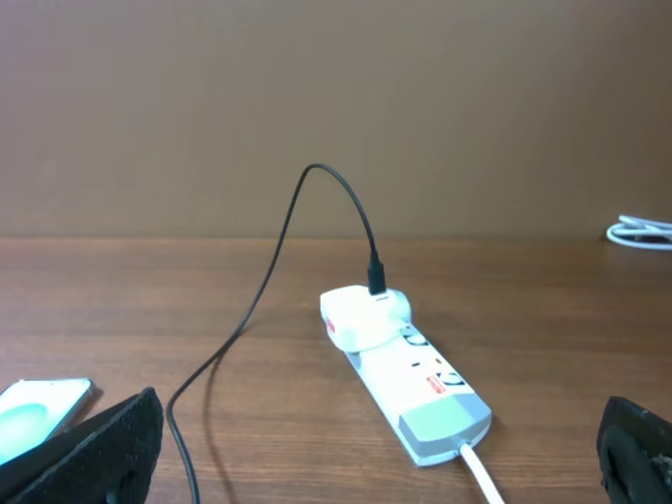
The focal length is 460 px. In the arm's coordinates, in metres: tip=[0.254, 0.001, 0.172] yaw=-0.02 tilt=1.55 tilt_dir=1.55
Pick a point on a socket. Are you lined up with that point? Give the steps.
Socket: at (406, 378)
Where the gripper would land if it went straight down: below the picture
Error right in the picture ≈ 0.020 m
Error up in the picture ≈ 0.199 m
Picture right, in the arm's axes = (cos(yaw), sin(yaw)) = (cos(-0.02), sin(-0.02)) = (1.000, -0.020)
Picture up, in the arm's axes = (-sin(yaw), cos(yaw)) = (0.020, 1.000)
Move = error right × picture right + error up × picture up = 0.020 × (1.000, -0.020) + 0.199 × (0.020, 1.000) = (0.024, 0.199) m
Goal = tip + move = (0.254, 0.001) + (0.024, 0.199) = (0.278, 0.200) m
Distance to move = √(0.024² + 0.199²) = 0.200 m
Lined up (within 0.02 m)? 0.200 ≥ 0.02, so no
